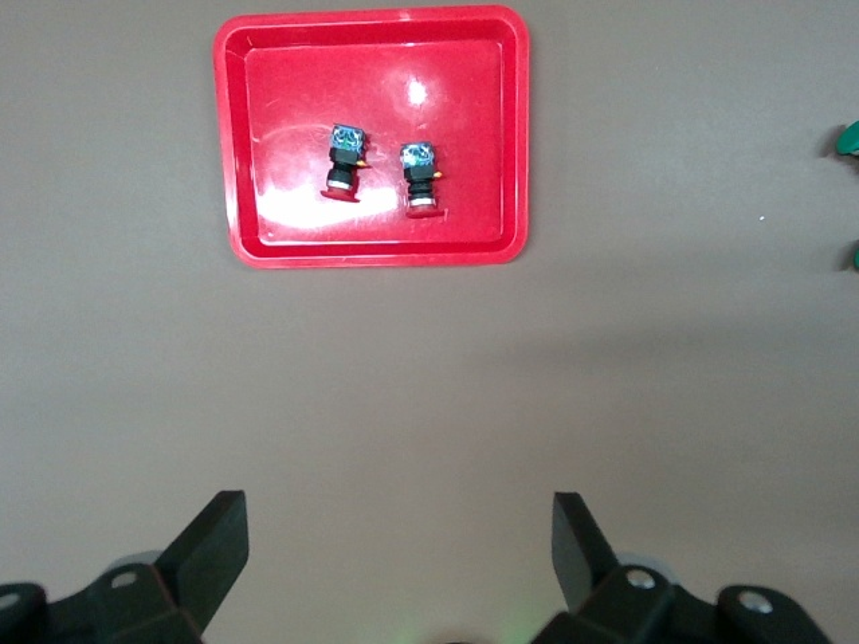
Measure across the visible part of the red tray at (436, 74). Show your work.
True size ≈ 33.3 cm
Edges: (222, 140), (528, 133)
Size in pixels = √((528 − 222)² + (140 − 133)²) = 306 px
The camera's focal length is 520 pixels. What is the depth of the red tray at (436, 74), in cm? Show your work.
Depth = focal length × true size ÷ size in pixels = 520 × 33.3 ÷ 306 = 56.6 cm
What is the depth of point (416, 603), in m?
0.699
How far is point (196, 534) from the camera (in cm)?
12.4
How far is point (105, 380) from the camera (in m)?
0.652
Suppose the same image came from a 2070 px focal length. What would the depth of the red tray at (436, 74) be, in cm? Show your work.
Depth = focal length × true size ÷ size in pixels = 2070 × 33.3 ÷ 306 = 225.3 cm
